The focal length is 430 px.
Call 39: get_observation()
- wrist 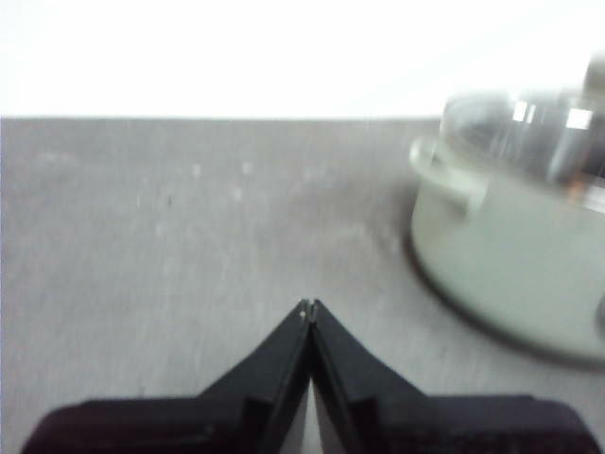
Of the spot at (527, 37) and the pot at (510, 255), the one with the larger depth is the spot at (527, 37).
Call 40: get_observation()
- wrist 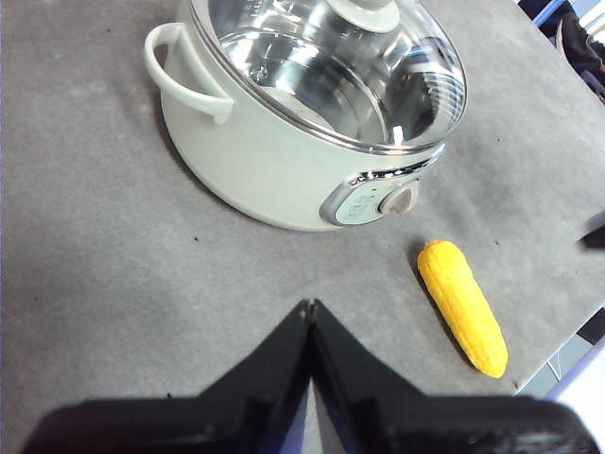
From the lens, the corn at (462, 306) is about 399 millimetres away.
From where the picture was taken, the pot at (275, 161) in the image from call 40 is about 301 millimetres away.
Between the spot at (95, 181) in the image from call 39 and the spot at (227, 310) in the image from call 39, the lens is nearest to the spot at (227, 310) in the image from call 39.
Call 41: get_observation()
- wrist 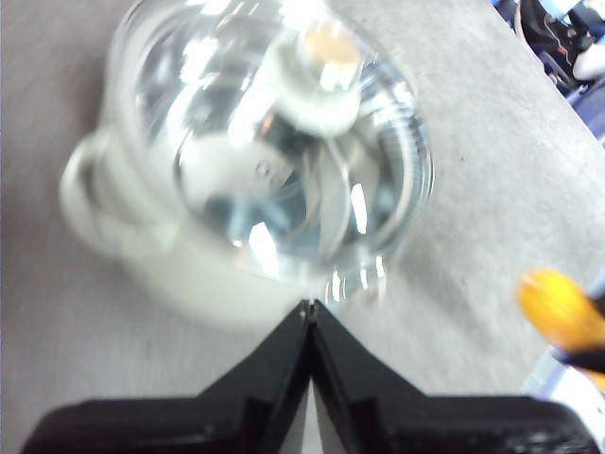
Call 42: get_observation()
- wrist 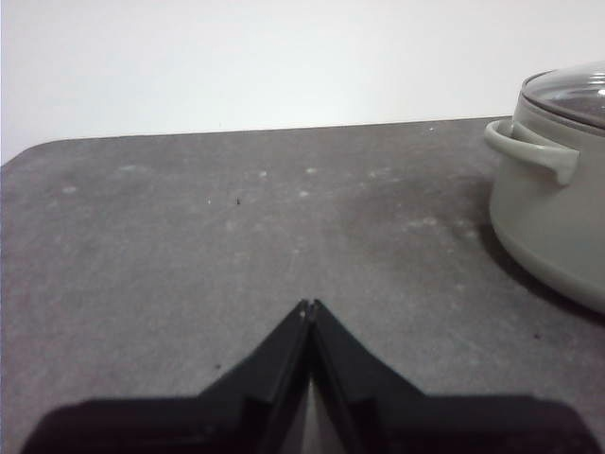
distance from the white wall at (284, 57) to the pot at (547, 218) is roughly 519 millimetres
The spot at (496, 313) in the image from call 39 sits 325 millimetres from the camera.
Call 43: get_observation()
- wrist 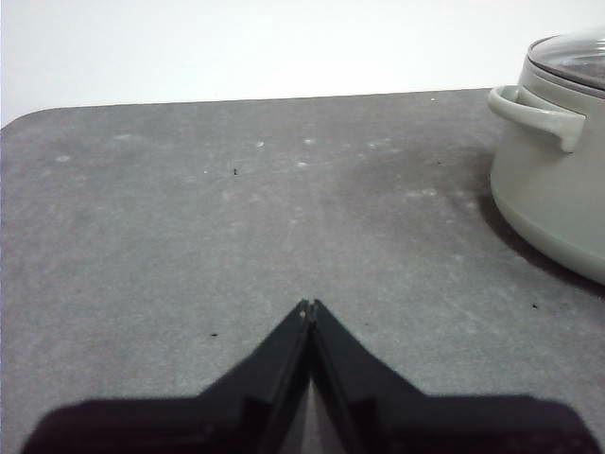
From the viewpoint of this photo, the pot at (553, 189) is 298 millimetres away.
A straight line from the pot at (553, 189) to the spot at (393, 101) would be 443 millimetres long.
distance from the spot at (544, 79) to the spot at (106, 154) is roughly 476 millimetres
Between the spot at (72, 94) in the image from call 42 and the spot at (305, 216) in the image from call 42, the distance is 481 millimetres.
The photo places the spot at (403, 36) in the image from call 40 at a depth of 410 millimetres.
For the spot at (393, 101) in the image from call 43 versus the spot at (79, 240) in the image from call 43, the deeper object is the spot at (393, 101) in the image from call 43.
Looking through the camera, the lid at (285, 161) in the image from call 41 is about 371 millimetres away.
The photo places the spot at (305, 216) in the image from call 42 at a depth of 466 millimetres.
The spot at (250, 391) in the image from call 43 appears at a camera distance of 80 millimetres.
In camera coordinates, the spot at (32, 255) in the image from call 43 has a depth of 358 millimetres.
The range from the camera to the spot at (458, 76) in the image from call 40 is 383 millimetres.
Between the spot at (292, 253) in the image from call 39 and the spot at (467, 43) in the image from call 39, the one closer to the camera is the spot at (292, 253) in the image from call 39.
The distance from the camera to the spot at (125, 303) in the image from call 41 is 338 millimetres.
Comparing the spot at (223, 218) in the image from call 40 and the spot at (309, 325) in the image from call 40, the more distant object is the spot at (223, 218) in the image from call 40.
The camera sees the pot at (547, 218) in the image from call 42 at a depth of 305 millimetres.
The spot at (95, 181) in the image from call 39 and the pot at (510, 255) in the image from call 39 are 462 millimetres apart.
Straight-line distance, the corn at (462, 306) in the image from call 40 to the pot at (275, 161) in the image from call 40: 227 millimetres.
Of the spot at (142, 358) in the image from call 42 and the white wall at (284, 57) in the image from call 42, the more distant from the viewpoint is the white wall at (284, 57) in the image from call 42.
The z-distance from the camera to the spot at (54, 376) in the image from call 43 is 256 millimetres.
